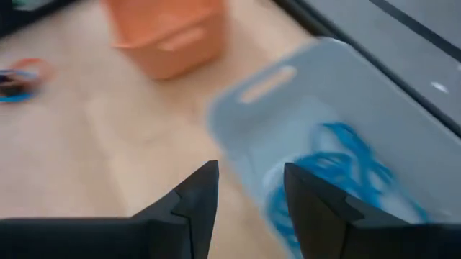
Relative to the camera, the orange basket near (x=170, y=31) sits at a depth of 9.2 inches.
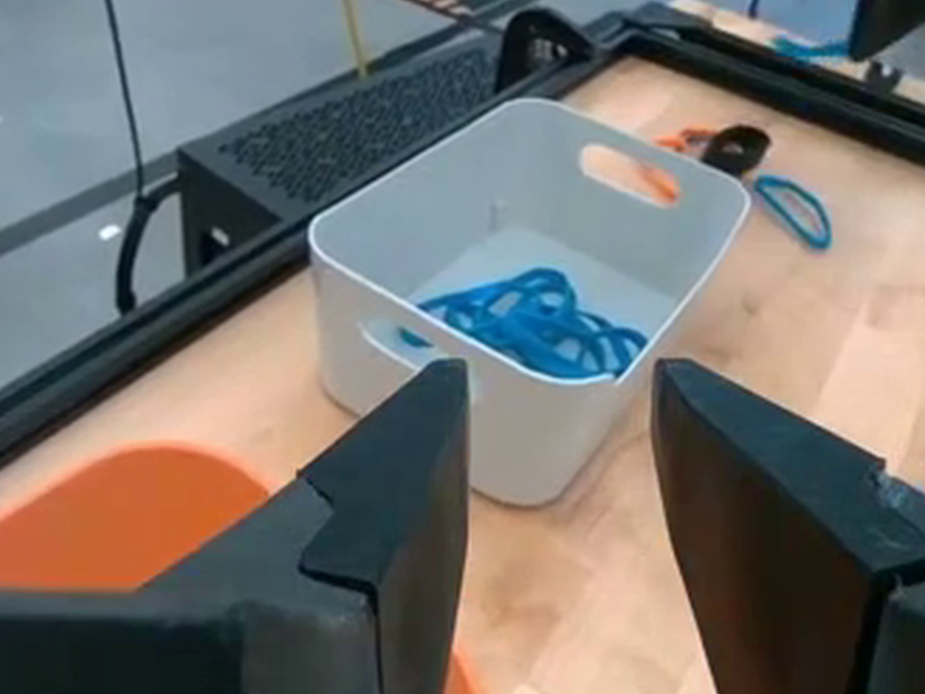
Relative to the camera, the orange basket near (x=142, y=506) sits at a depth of 11.0 inches.
